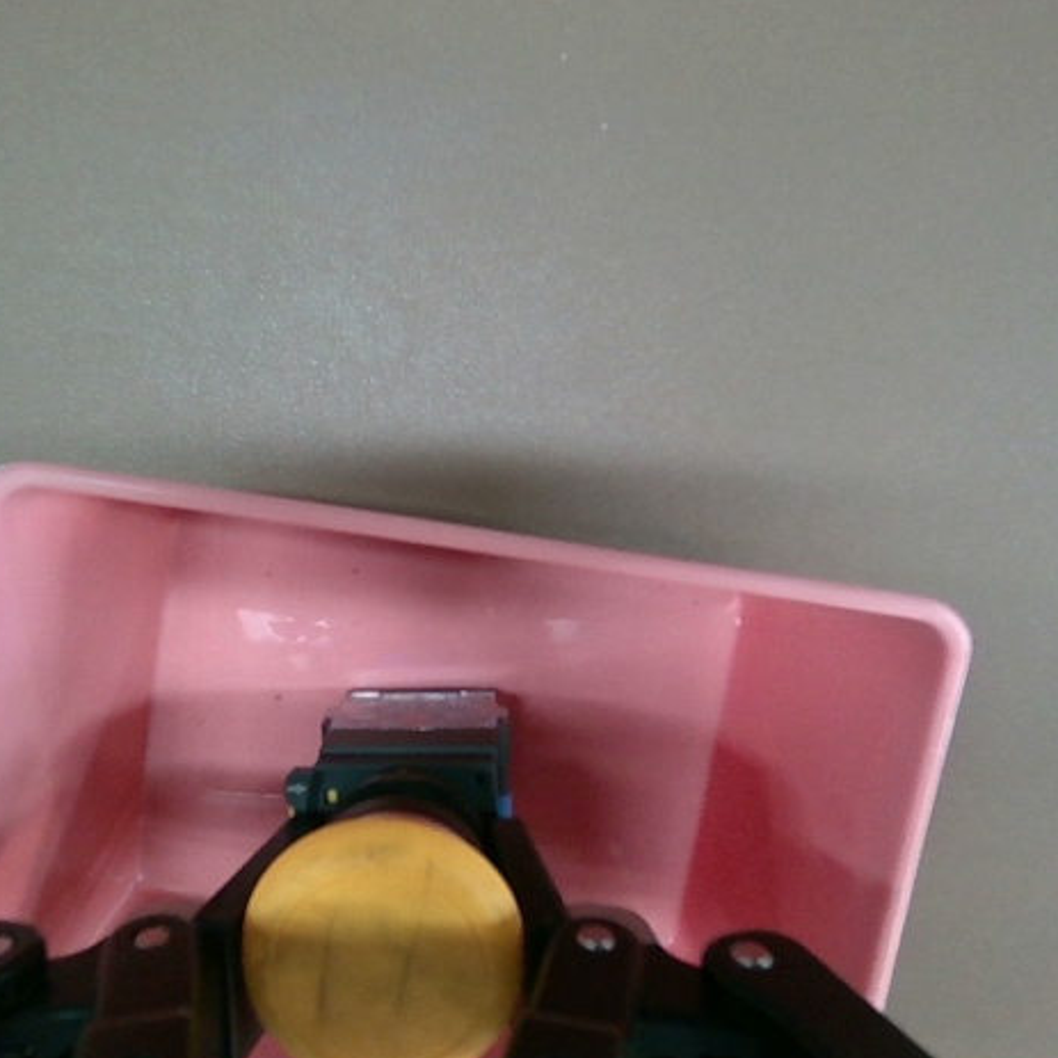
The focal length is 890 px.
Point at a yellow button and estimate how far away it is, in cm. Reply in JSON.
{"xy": [382, 926], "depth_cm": 11.8}
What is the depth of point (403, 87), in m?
0.183
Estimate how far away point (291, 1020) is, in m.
0.117
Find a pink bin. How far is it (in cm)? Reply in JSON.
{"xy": [732, 732], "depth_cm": 19.8}
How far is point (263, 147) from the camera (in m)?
0.183
